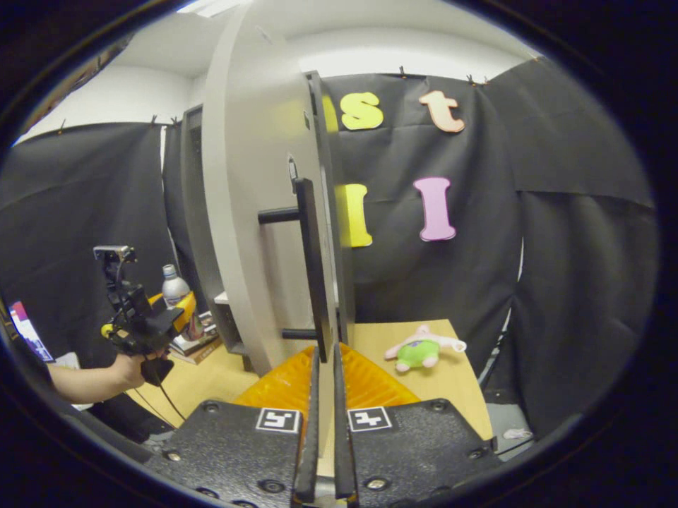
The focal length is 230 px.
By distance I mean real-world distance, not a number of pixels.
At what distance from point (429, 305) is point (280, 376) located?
0.833m

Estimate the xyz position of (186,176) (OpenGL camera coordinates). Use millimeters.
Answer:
(-353, 213, -412)

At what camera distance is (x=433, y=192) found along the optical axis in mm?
717

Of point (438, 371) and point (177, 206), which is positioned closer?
point (438, 371)

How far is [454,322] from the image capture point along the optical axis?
80.6 centimetres

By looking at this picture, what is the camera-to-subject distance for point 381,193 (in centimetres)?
77.0

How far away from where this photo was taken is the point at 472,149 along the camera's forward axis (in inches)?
24.97

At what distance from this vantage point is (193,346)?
553 mm

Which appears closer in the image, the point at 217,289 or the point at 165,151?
the point at 217,289

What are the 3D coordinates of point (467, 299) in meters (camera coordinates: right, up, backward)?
(0.506, -0.197, -0.770)

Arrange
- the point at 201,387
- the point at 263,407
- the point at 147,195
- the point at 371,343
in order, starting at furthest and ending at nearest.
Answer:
the point at 147,195, the point at 371,343, the point at 201,387, the point at 263,407

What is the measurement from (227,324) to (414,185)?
2.474 feet

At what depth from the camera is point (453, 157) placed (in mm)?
665

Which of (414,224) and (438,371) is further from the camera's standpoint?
(414,224)

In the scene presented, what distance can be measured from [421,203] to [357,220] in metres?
0.241

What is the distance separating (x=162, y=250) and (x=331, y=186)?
1102mm

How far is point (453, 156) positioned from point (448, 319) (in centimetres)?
70.6

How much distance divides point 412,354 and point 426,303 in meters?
0.324

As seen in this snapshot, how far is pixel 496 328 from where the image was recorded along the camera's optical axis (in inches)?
29.86

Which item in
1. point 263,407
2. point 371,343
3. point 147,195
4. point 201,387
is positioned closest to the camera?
point 263,407

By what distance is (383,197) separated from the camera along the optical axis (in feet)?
2.534

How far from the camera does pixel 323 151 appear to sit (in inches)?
14.55

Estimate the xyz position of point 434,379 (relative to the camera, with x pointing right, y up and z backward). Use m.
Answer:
(0.266, -0.379, -0.481)
